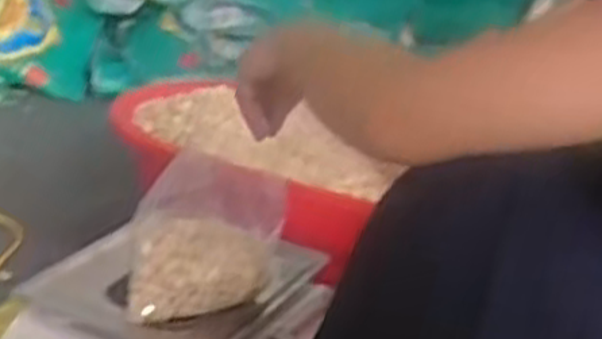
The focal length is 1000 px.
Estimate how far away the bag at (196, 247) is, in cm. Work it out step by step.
Edge pixels: (188, 149), (188, 319)
Physical size ≈ 18.4 cm
Size in pixels = 319 - 149 = 170 px
Distance from the camera = focal length × physical size / size in pixels = 1000 × 18.4 / 170 = 108.2 cm
